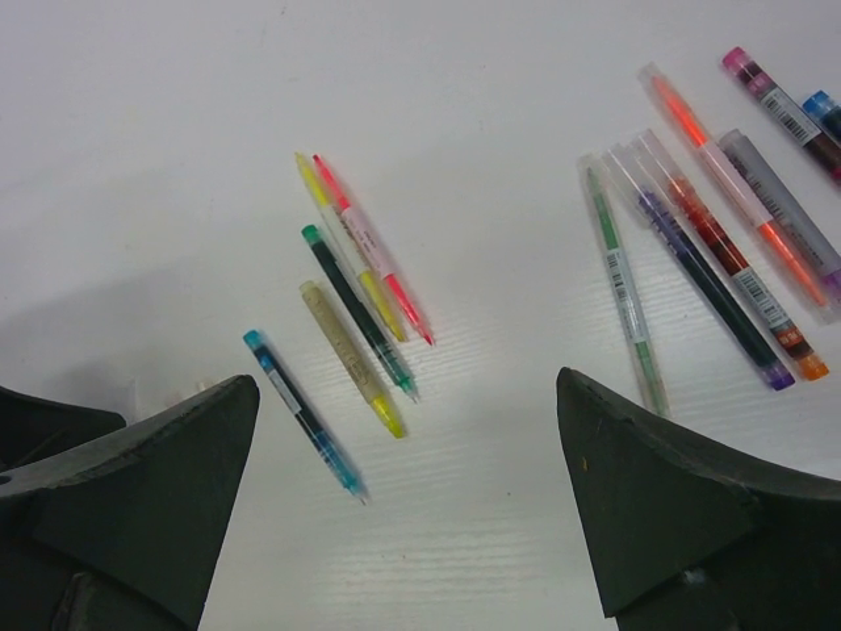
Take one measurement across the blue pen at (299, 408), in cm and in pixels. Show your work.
Actual span: about 12.0 cm
Opposite edges: (247, 334), (365, 502)
Apparent span = sqrt((365 - 247)^2 + (502 - 334)^2) = 205 px
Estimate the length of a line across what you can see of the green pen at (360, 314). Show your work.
Actual span: about 12.2 cm
Opposite edges: (304, 227), (417, 401)
Apparent span = sqrt((417 - 304)^2 + (401 - 227)^2) = 207 px
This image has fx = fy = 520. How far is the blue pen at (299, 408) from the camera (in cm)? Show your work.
Distance = focal length * actual span / apparent span = 520 * 12.0 / 205 = 30.4 cm
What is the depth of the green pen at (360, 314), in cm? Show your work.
Distance = focal length * actual span / apparent span = 520 * 12.2 / 207 = 30.6 cm
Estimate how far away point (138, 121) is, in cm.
35.9
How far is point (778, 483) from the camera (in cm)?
7.1
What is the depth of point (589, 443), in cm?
12.1
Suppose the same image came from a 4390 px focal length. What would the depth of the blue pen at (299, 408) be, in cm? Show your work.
Distance = focal length * actual span / apparent span = 4390 * 12.0 / 205 = 257.0 cm
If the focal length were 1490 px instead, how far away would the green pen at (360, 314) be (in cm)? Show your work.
Distance = focal length * actual span / apparent span = 1490 * 12.2 / 207 = 87.8 cm
